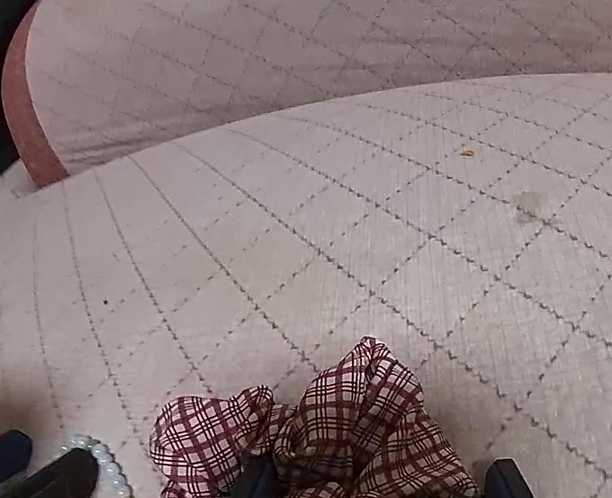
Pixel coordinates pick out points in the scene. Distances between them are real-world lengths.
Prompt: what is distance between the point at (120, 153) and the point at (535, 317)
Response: 403 mm

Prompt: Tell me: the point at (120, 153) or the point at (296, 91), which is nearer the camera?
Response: the point at (296, 91)

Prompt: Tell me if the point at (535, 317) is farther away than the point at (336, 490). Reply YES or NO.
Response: YES

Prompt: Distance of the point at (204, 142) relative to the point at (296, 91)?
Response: 82 mm

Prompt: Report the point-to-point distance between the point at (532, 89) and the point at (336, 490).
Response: 271 mm

